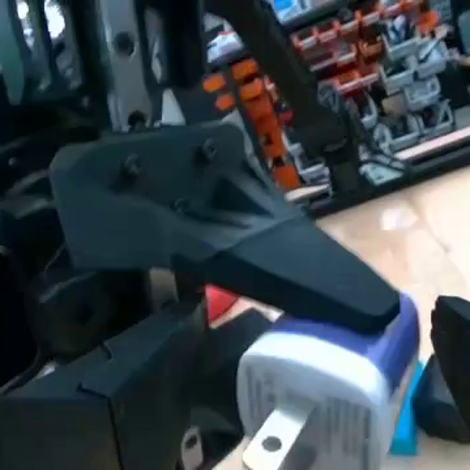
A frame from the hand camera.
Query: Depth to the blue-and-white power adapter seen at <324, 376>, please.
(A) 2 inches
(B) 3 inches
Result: B
